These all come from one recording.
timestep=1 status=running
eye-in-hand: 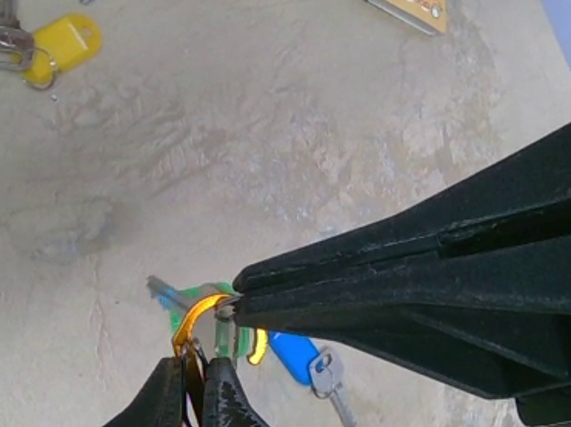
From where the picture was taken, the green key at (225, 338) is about 0.147 metres away.
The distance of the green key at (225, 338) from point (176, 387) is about 0.034 metres.
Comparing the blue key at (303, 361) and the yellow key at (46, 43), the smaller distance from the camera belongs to the yellow key.
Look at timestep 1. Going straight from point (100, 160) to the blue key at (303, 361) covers 0.152 metres.
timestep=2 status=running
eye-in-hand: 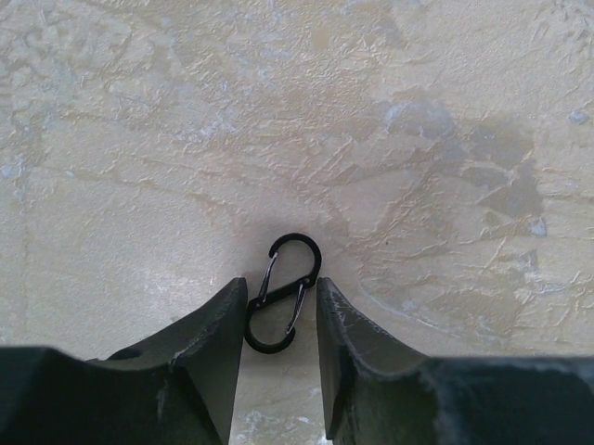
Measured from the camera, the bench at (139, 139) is 0.153 metres away.
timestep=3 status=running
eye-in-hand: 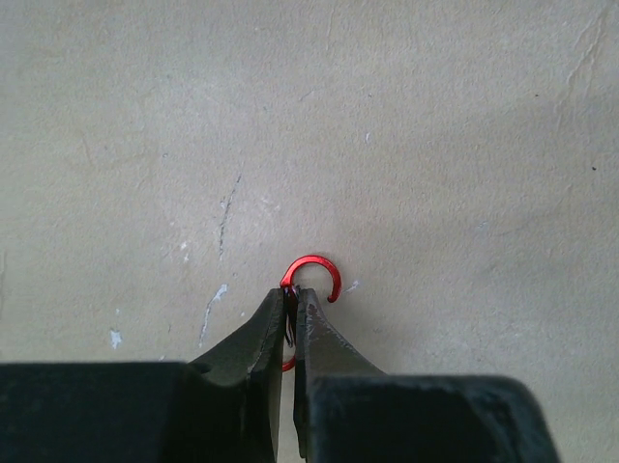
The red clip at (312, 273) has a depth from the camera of 0.153 metres.
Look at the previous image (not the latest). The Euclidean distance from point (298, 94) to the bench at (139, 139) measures 0.071 metres.
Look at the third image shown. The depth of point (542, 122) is 0.138 metres.
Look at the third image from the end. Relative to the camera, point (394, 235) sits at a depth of 0.131 metres.
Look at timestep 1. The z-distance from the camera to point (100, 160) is 0.286 metres.
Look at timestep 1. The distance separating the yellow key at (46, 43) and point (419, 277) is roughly 0.227 metres.
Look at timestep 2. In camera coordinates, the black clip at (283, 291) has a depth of 0.152 metres.
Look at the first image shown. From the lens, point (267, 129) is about 0.351 metres away.
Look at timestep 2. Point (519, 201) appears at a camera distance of 0.159 metres.
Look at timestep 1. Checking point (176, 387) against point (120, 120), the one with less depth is point (176, 387).
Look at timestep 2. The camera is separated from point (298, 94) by 0.157 metres.
